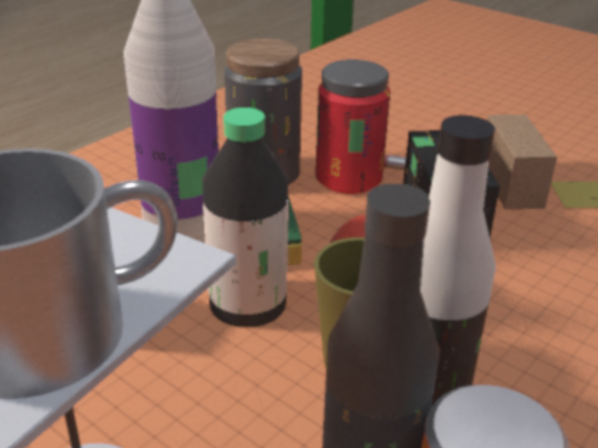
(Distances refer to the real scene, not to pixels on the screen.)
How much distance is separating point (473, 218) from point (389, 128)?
0.510 metres

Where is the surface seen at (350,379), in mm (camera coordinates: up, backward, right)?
(-80, -392, 27)

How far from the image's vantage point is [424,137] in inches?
30.34

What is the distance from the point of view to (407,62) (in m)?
1.126

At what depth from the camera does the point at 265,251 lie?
1.937 ft

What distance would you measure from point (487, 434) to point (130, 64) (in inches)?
15.92

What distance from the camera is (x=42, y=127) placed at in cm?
273.8

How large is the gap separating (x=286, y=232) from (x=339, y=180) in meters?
0.205

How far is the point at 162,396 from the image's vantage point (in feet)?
1.845

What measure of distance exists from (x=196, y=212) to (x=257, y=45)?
0.196 m

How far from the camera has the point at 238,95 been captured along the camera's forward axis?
2.464ft

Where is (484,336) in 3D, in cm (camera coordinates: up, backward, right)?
(-9.2, -62.6, 15.2)

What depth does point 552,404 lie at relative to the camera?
565mm

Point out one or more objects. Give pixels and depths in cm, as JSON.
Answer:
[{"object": "jar", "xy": [352, 126], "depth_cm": 75.8}, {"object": "card", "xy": [597, 195], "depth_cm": 81.6}, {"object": "bottle", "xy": [247, 224], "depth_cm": 57.1}]

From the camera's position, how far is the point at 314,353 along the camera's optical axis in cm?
60.4
